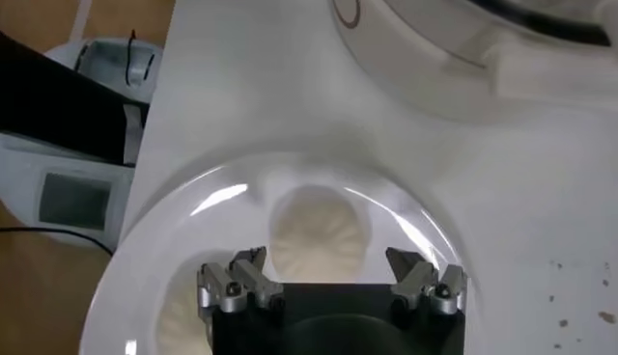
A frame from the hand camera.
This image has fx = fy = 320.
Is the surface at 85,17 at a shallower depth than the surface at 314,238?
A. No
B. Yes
A. No

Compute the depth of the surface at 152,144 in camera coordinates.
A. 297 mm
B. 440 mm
A. 297 mm

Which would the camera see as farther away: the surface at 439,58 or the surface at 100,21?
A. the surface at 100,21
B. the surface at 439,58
A. the surface at 100,21

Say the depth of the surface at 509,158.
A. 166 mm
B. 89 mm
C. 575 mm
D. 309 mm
D. 309 mm

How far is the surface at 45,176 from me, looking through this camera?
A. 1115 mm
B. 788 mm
B. 788 mm

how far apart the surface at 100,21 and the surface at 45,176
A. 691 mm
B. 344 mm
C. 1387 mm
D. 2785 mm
A. 691 mm

